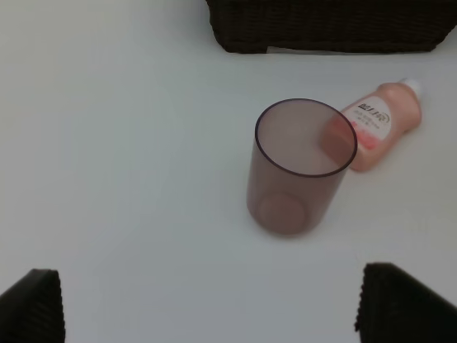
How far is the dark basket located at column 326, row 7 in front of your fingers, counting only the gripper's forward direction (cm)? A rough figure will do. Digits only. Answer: 38
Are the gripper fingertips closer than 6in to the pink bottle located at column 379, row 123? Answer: no
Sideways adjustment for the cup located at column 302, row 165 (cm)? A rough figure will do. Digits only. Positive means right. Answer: +8
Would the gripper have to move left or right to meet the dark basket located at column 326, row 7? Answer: right
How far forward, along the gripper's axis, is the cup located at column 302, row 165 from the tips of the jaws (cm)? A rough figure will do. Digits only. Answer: 25
